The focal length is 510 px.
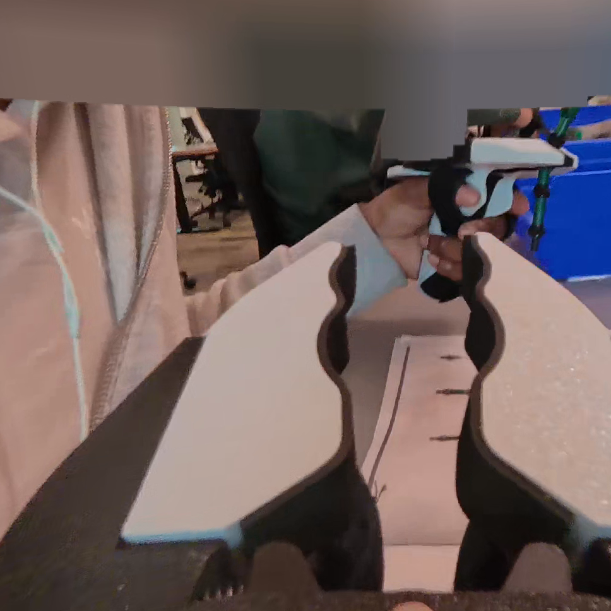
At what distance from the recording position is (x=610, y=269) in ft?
1.413

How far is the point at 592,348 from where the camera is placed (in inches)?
3.19

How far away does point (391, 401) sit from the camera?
0.313 meters

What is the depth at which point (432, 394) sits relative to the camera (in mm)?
311

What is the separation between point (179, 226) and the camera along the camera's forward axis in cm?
472.2

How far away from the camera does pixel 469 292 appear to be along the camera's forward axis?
121 millimetres

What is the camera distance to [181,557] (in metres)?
0.065

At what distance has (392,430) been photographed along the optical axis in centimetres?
28.6
